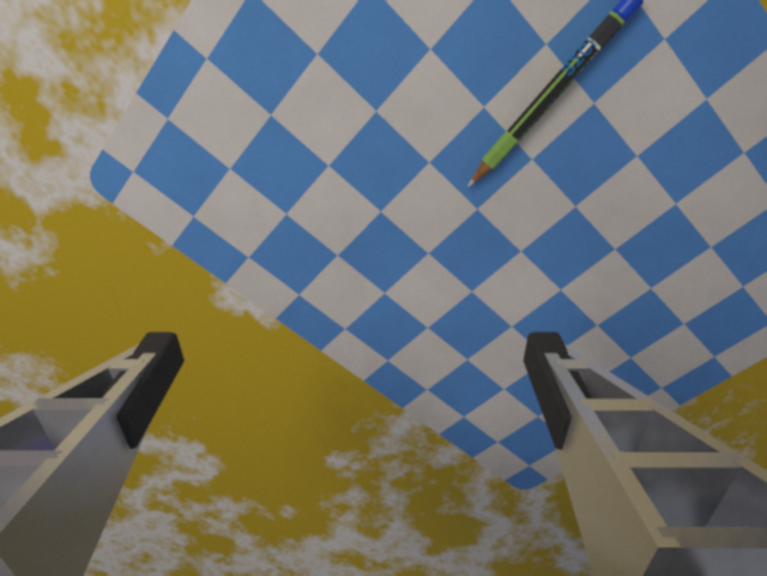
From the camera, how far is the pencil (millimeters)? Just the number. 192
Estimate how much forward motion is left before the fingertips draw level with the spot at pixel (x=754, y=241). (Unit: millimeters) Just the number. 106
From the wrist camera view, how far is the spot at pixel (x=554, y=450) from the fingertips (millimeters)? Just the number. 236
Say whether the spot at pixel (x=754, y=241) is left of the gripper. No.
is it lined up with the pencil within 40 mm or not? No.
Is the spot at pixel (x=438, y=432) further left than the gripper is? No.
